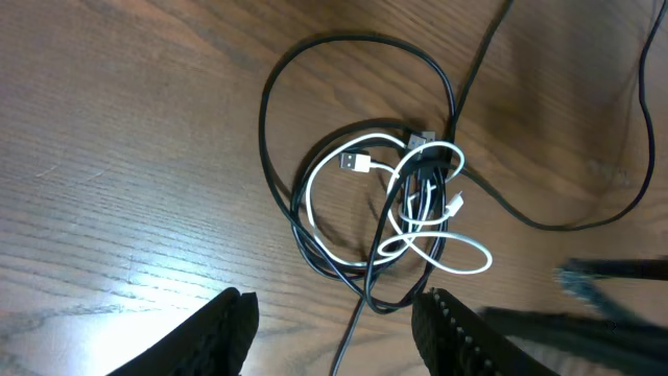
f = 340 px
Input: What's the spatial distance between the spot at pixel (544, 269) and the spot at pixel (124, 174), in m? Number only.
Output: 0.42
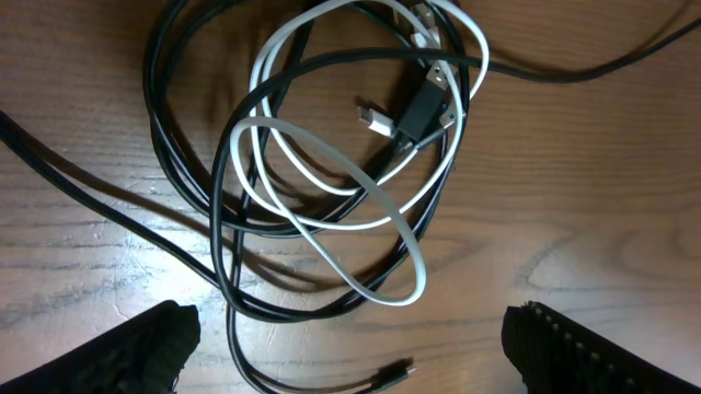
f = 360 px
Input: What's the spatial distance between the spot at pixel (589, 294) and the spot at pixel (49, 218), in m? Number only.
Output: 0.37
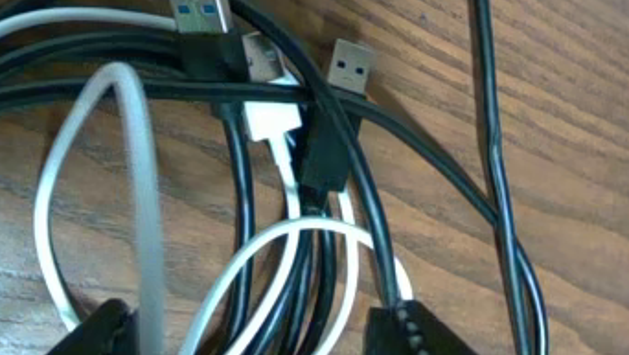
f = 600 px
Input: What's the spatial distance between the spot at pixel (613, 217) and the spot at pixel (320, 344), in m? Number only.
Output: 0.14
